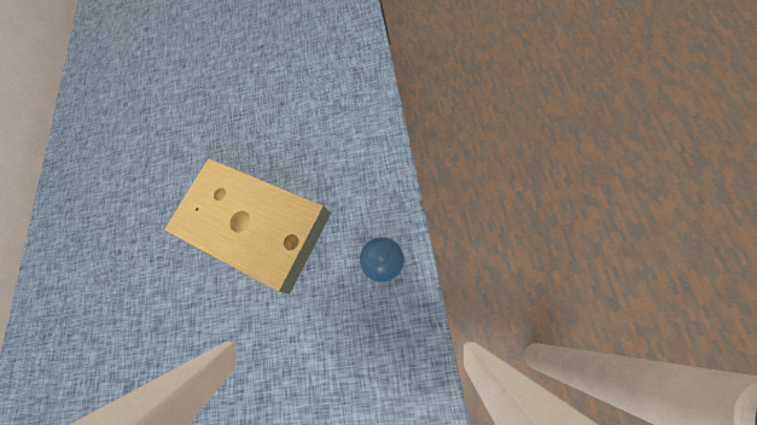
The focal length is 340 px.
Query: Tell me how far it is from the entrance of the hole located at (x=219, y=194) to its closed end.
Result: about 0.7cm
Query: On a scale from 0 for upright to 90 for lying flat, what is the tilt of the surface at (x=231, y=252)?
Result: about 90°
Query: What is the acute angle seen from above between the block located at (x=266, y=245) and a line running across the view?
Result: about 26°
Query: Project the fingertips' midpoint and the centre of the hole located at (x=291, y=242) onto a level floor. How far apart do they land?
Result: about 20.6cm
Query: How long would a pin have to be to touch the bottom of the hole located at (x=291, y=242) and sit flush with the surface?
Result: about 2.3cm
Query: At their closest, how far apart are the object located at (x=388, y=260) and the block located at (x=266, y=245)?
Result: about 7.8cm
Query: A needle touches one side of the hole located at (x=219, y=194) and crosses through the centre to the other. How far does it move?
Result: about 2.1cm
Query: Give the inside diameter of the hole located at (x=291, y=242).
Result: about 2.3cm
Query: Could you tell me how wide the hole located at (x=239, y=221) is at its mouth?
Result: about 3.3cm
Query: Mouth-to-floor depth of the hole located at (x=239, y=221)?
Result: about 1.1cm
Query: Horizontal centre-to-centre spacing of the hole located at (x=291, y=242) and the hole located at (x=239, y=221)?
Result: about 8.9cm
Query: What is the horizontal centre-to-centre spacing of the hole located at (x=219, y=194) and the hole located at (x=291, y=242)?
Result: about 14.7cm
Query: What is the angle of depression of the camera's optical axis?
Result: about 68°
